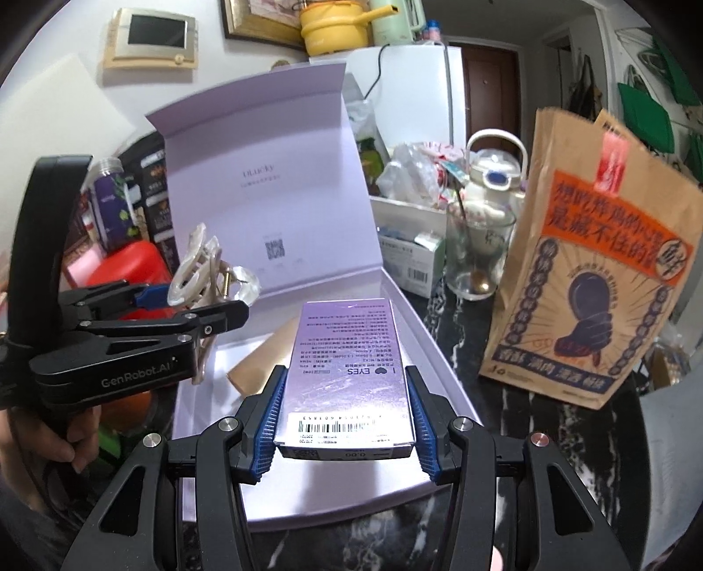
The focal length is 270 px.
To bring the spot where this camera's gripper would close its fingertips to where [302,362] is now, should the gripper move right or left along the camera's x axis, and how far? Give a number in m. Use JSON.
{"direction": "left", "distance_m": 0.020}

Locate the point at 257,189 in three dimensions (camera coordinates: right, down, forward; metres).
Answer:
(-0.094, -0.117, 0.259)

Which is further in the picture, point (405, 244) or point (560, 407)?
point (405, 244)

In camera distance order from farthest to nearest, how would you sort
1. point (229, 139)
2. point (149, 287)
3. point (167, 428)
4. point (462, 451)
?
point (229, 139) > point (167, 428) > point (149, 287) > point (462, 451)

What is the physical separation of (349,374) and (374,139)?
490 millimetres

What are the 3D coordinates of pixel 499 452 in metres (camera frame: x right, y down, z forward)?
(0.049, 0.049, 0.066)

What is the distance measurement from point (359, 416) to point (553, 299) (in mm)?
166

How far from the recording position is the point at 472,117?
259.8cm

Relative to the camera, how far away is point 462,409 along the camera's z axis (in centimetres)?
17.0

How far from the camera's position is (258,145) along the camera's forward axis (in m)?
0.251

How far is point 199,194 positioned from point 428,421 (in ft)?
0.976

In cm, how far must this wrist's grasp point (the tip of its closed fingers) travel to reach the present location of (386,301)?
4.6

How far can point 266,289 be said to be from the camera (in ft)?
0.921

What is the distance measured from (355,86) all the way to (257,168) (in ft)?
0.934

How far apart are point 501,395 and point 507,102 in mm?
3753

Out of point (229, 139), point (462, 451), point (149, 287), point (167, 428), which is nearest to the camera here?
point (462, 451)

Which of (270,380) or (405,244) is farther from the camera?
(405,244)

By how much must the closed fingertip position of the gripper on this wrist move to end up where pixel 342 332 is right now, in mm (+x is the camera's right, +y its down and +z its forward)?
(-3, -21, 1)

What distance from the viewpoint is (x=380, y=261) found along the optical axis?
0.970ft

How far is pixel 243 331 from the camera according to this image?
29.9cm

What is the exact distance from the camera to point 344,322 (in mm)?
136

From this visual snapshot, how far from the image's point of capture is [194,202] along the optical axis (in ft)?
0.820

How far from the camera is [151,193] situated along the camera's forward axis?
0.825 ft

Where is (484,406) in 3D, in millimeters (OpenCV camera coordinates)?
(127, 98, 212)

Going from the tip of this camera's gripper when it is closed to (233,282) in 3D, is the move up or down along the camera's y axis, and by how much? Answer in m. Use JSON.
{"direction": "up", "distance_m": 0.049}

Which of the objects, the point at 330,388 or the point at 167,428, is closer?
the point at 330,388

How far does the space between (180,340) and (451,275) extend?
311mm
